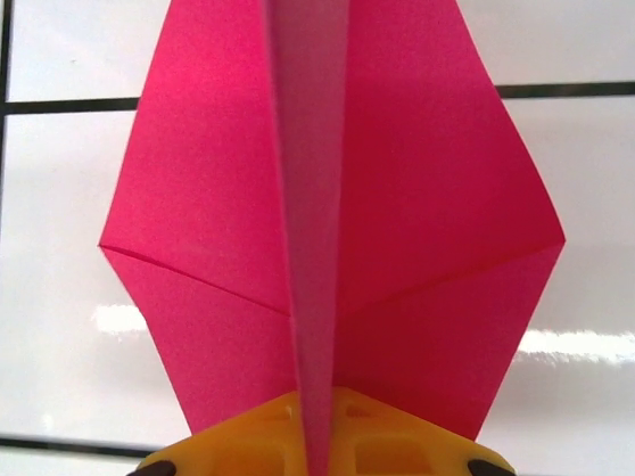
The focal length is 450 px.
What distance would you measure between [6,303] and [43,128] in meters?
0.054

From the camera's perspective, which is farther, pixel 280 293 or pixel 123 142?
pixel 123 142

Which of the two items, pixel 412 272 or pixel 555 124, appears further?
pixel 555 124

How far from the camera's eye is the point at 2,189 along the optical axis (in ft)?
0.440

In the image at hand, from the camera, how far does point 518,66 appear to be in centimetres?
11.9

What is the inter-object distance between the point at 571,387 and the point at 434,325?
49 millimetres

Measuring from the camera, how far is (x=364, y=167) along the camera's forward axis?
9.3 centimetres

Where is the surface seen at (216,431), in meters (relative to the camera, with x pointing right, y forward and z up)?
(-0.016, 0.071, -0.031)

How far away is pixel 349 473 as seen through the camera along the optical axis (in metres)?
0.060

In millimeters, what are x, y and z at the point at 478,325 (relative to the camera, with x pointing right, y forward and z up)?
(32, 91, -18)

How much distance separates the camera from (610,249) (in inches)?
4.42

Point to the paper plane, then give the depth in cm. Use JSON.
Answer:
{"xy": [208, 232], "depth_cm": 9.2}

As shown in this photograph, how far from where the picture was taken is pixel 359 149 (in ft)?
0.307

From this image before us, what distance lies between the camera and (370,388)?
0.295 feet

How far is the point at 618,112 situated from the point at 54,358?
0.548 ft

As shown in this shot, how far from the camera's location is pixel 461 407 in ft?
0.307

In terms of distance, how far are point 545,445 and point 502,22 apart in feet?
0.358

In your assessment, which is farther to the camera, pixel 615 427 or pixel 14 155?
pixel 14 155
